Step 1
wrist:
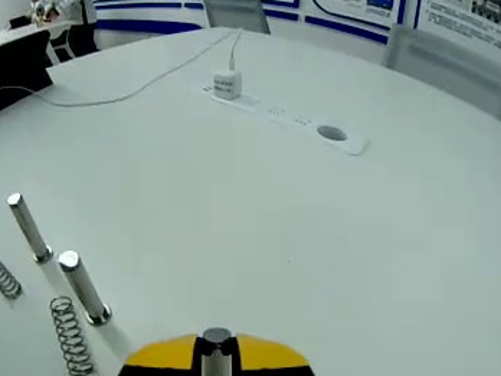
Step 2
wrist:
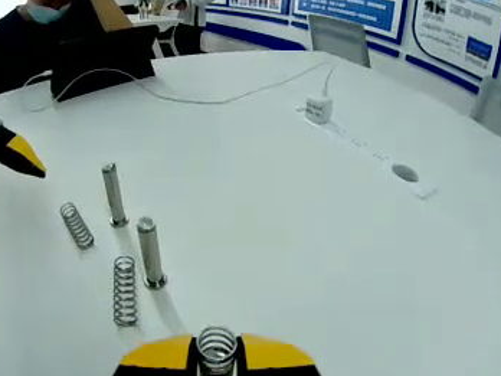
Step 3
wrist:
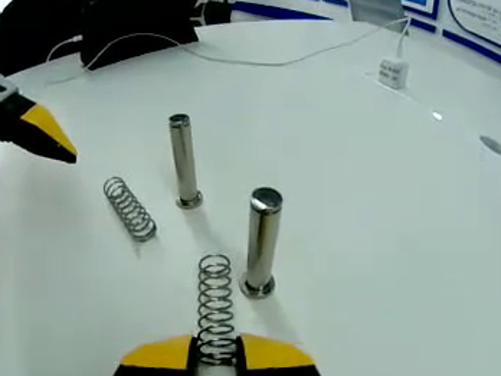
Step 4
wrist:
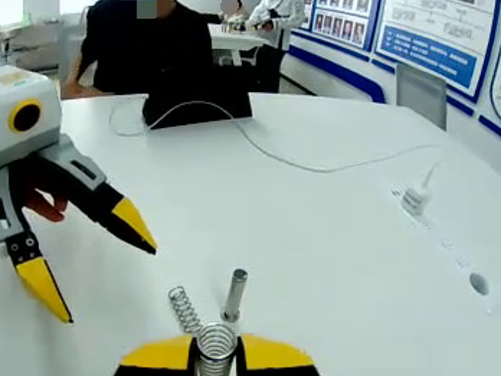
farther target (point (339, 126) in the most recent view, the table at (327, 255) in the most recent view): point (339, 126) in the most recent view
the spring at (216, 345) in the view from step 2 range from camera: 4.4 inches
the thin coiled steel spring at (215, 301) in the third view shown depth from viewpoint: 5.3 inches
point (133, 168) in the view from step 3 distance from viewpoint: 8.5 inches
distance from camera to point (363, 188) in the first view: 11.6 inches
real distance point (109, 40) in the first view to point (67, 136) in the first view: 156.5 inches
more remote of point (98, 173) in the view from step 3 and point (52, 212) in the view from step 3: point (98, 173) in the view from step 3
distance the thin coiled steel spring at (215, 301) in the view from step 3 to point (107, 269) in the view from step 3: 2.4 inches
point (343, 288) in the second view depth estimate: 8.5 inches
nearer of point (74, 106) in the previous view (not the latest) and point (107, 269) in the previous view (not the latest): point (107, 269) in the previous view (not the latest)
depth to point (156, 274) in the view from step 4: 10.8 inches
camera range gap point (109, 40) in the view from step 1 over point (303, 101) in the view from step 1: 116.2 inches
